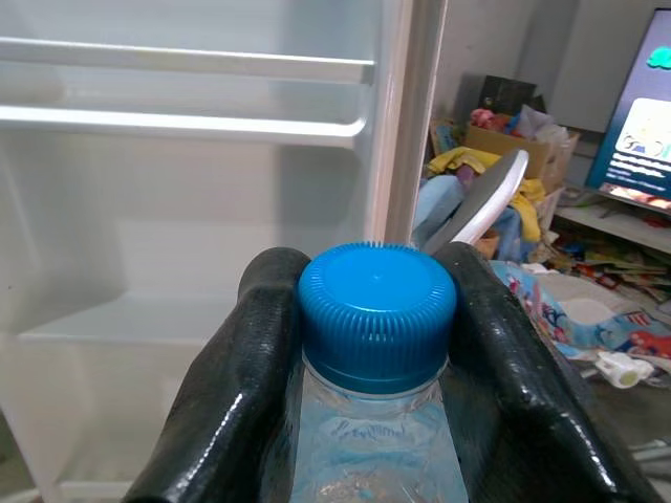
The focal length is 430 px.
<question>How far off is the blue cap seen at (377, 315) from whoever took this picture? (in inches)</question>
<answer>2.7 inches</answer>
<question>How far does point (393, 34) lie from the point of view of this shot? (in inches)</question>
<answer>10.6 inches</answer>
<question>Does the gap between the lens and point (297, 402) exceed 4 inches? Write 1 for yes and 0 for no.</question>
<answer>0</answer>
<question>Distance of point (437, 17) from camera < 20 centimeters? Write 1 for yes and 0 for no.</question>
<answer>0</answer>
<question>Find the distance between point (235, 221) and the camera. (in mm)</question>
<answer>414 millimeters</answer>
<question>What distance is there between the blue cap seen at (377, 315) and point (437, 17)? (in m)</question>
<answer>0.317 meters</answer>
